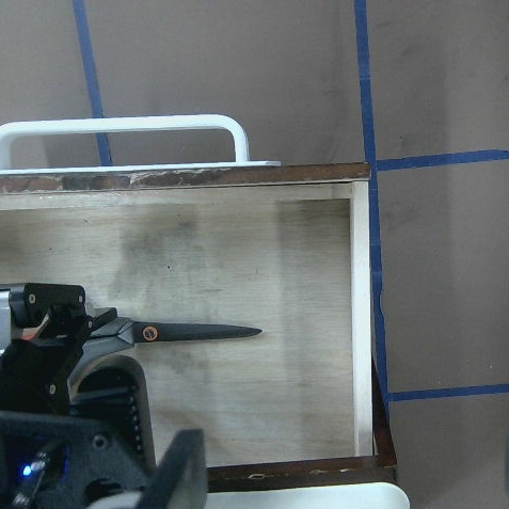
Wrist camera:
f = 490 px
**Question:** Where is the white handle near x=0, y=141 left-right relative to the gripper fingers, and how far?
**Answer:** 8.5 inches left.

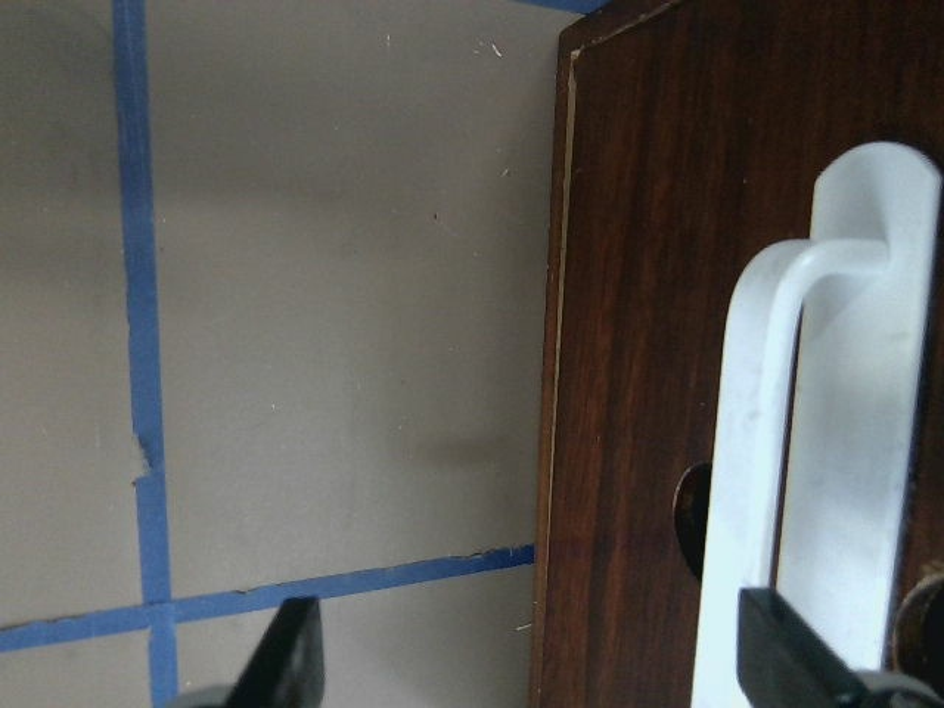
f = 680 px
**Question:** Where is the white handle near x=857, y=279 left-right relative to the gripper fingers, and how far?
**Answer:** 2.8 inches right.

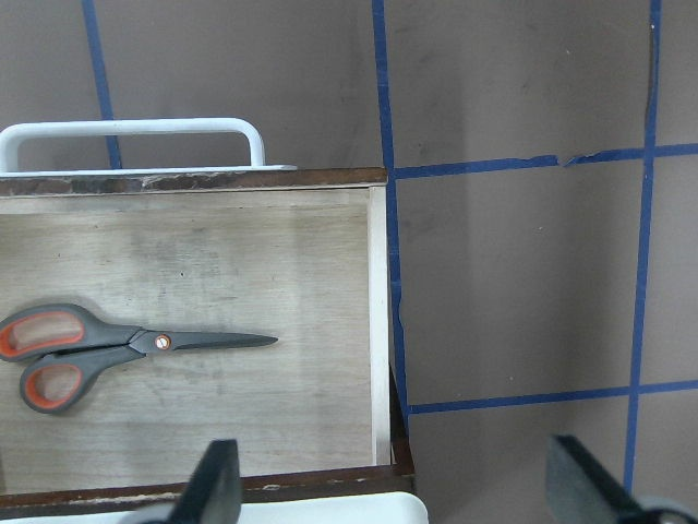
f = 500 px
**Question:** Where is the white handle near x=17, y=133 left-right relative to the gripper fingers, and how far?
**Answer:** 8.7 inches left.

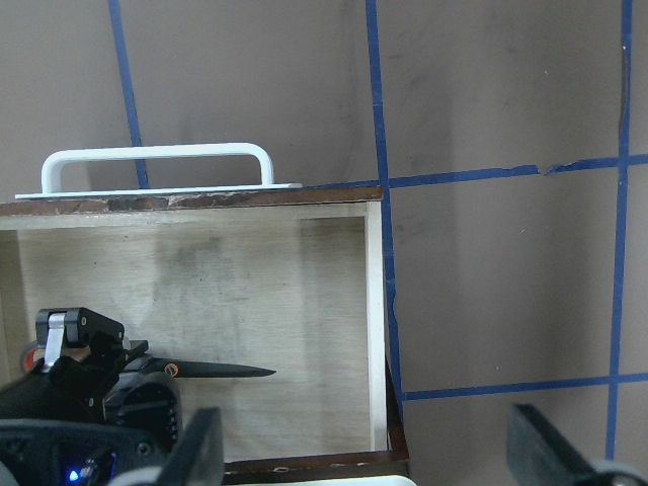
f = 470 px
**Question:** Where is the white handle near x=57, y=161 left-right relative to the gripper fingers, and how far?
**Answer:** 8.1 inches left.

